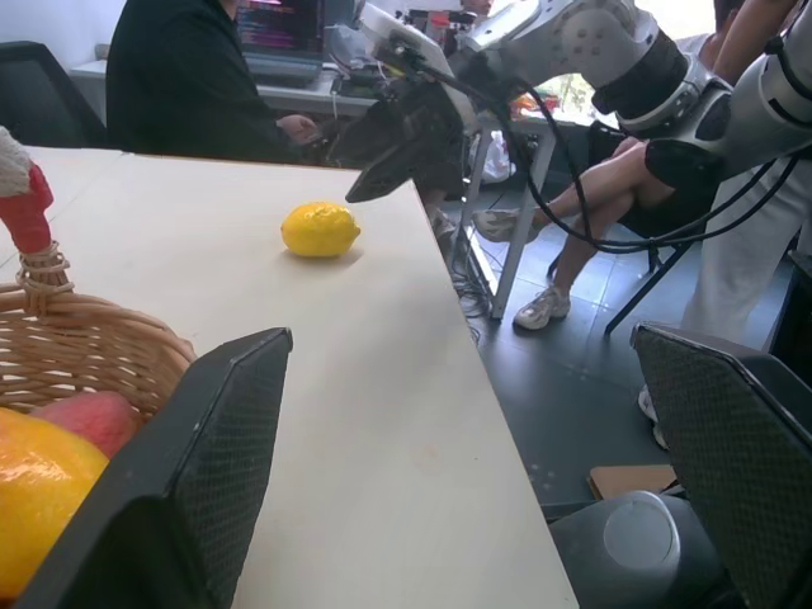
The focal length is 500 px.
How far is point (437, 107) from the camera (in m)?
0.34
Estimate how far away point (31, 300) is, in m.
0.23
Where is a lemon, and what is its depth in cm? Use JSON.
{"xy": [319, 230], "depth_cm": 46.7}
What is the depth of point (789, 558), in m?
0.06
